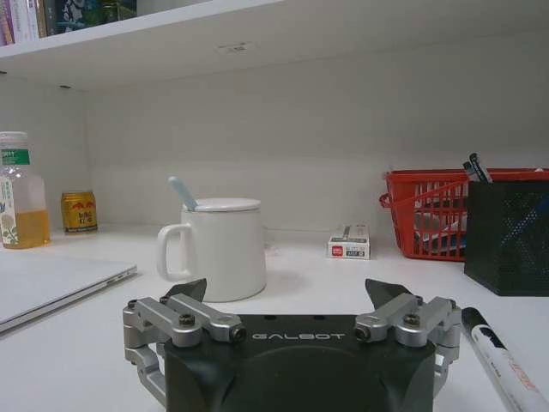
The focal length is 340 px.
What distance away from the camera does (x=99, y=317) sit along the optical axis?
0.310 m

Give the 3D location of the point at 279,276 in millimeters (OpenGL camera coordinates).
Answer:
(10, -84, -407)

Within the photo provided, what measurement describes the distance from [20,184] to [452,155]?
743 mm

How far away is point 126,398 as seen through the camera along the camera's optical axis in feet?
0.649

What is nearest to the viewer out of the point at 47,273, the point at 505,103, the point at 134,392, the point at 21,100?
the point at 134,392

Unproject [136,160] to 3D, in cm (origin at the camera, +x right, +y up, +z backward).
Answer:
(-31.7, 11.0, -79.1)

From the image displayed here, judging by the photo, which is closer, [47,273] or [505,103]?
[47,273]

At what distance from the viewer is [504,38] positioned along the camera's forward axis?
0.525 metres

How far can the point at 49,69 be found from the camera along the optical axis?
0.640 meters

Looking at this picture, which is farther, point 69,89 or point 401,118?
point 69,89

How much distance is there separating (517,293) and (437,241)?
0.126m

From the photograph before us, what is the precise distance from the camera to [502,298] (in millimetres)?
321

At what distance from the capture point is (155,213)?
79.2 centimetres

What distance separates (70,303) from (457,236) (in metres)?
0.457

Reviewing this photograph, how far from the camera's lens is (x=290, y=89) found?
64.7cm

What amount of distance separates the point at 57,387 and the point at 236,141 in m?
0.553

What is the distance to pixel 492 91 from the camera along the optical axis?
540 mm

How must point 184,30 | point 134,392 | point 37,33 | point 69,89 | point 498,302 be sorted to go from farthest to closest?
point 69,89
point 37,33
point 184,30
point 498,302
point 134,392

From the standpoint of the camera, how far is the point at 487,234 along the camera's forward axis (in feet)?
1.127

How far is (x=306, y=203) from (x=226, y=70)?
312 mm

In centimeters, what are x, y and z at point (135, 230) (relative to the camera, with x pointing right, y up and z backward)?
(-29.8, -5.0, -73.5)

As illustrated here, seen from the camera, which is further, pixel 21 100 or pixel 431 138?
pixel 21 100

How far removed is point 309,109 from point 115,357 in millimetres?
529
